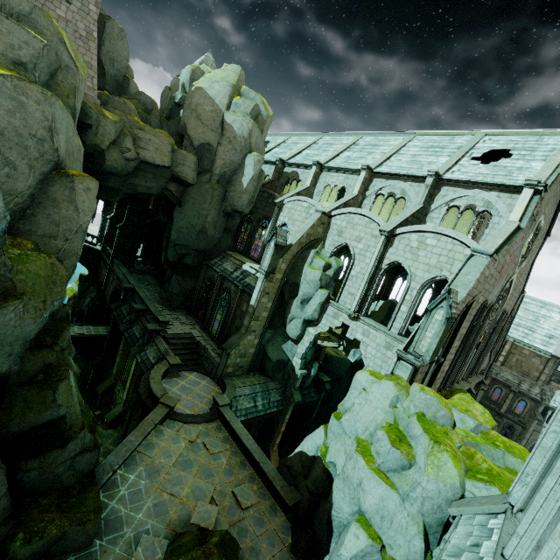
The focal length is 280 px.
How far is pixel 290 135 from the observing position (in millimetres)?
39906

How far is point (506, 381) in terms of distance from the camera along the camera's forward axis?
35125 mm

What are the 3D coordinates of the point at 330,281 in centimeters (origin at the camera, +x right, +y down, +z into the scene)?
(402, 10, 2236)

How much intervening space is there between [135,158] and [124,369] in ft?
61.9

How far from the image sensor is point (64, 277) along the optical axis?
10297 mm

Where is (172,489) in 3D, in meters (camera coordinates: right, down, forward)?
(-4.96, 9.69, 12.95)

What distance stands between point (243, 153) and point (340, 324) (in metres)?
17.3

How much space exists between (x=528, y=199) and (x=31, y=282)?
2437 cm

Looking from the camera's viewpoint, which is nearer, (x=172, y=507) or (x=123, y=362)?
(x=172, y=507)

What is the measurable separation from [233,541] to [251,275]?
56.7 feet

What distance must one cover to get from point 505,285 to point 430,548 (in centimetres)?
1714

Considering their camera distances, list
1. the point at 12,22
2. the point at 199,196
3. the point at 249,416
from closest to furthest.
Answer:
the point at 12,22
the point at 249,416
the point at 199,196

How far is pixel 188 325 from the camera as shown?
2678 centimetres

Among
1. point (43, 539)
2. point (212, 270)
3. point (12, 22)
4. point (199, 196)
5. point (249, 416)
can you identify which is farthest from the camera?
point (212, 270)

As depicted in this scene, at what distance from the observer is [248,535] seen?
40.5 feet

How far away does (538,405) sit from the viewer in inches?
1284

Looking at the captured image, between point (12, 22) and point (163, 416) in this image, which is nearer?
point (12, 22)

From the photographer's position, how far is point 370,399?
13.2 meters

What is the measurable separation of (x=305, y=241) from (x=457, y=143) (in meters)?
15.5

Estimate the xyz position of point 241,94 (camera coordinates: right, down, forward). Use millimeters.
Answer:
(-3690, -17618, 26531)

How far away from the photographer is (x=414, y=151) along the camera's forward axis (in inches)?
990

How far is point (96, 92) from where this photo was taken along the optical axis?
19.7 meters

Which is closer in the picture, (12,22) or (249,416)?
(12,22)
